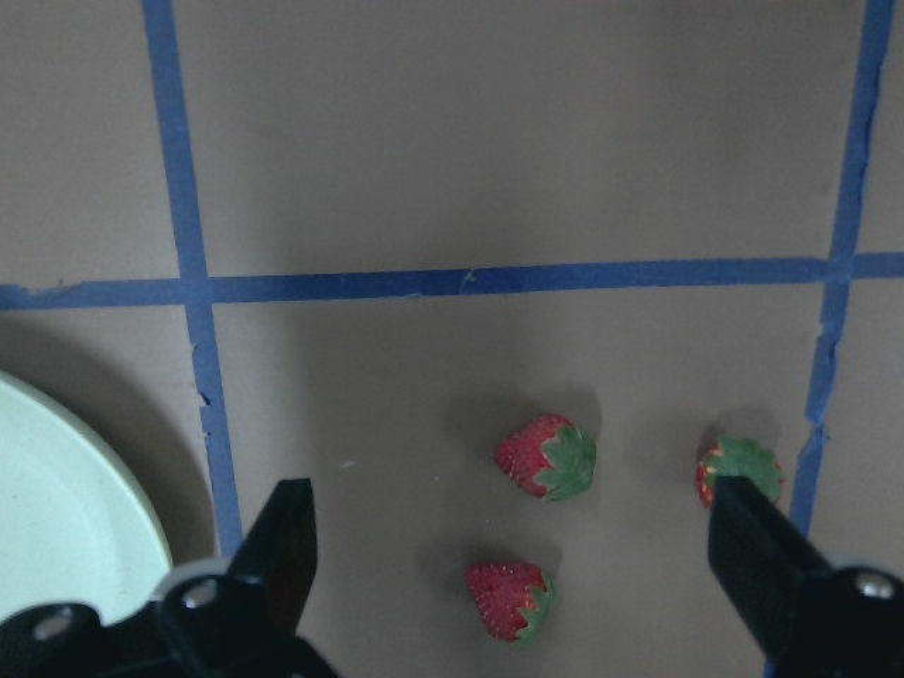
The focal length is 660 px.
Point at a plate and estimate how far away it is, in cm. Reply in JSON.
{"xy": [82, 540], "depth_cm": 25.8}
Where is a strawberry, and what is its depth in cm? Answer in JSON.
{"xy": [513, 592], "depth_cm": 25.7}
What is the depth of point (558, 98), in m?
0.224
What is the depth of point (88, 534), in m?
0.257
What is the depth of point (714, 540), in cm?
14.3
